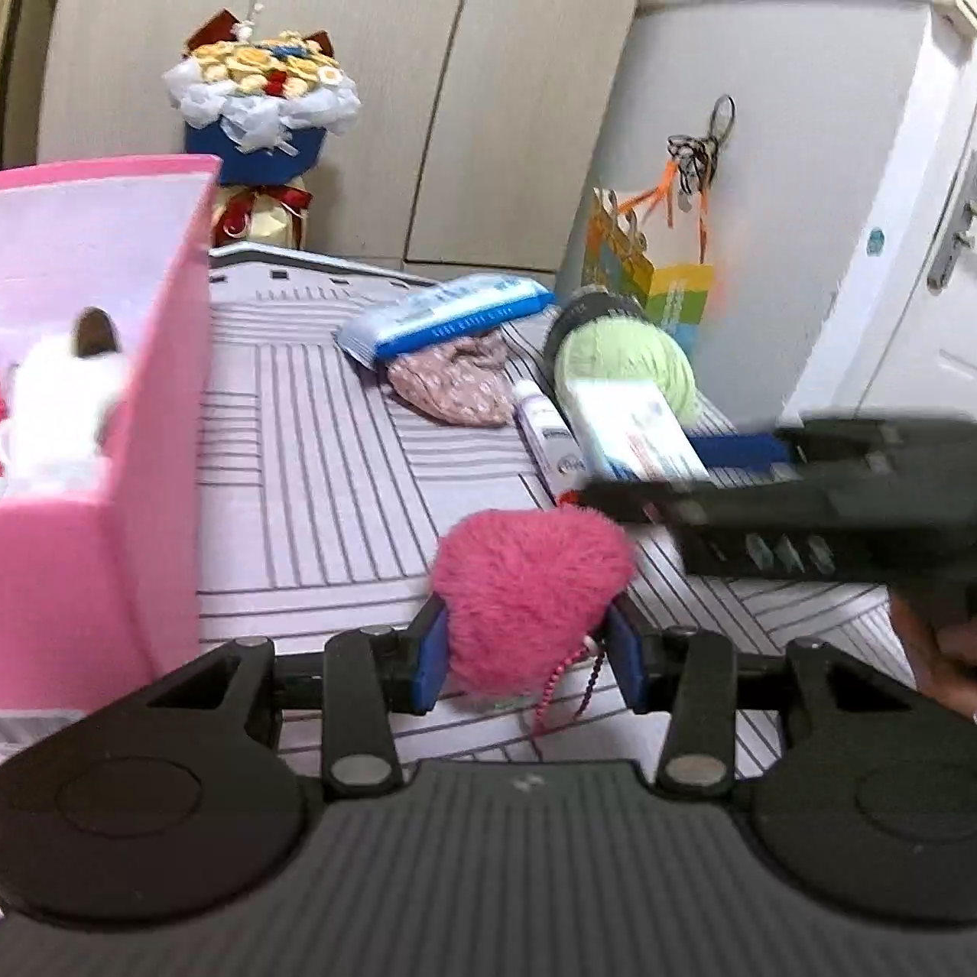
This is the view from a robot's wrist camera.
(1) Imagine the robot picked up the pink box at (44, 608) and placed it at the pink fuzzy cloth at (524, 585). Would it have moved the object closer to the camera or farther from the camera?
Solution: farther
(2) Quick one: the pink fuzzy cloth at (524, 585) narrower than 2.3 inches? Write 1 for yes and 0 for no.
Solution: 1
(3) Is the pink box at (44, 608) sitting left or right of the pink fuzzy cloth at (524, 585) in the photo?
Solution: left
